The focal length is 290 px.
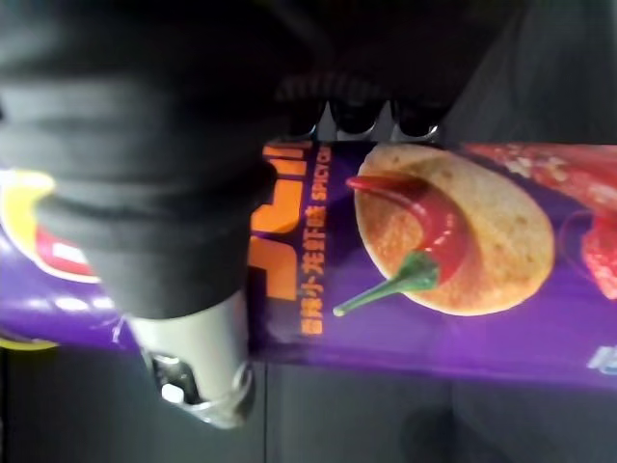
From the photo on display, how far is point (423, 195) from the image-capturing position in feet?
0.259

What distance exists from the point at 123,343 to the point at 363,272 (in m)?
0.077

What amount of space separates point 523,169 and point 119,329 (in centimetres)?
12.6

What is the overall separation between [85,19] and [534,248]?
99 millimetres

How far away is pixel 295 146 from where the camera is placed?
9.1cm

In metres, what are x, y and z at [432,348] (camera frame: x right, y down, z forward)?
(0.036, 0.029, 0.079)

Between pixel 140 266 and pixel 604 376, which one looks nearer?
pixel 140 266

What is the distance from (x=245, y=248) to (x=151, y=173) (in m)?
0.025

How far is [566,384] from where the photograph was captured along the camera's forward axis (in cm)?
7.9

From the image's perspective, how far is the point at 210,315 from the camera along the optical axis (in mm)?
65

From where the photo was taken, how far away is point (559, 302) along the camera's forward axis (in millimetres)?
73

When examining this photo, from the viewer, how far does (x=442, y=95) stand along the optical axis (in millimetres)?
81

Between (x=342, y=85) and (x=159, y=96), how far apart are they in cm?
4.7

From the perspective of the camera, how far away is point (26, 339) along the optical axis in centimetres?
9.6

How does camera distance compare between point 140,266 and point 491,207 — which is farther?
point 491,207

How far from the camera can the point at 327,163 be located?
0.281 ft

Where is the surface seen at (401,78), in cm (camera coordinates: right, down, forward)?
(2.5, -4.1, 7.3)

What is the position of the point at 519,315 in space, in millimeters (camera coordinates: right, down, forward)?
(56, 19, 75)

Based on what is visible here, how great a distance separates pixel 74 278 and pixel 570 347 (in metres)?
0.136

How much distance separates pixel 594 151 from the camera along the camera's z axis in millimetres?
86
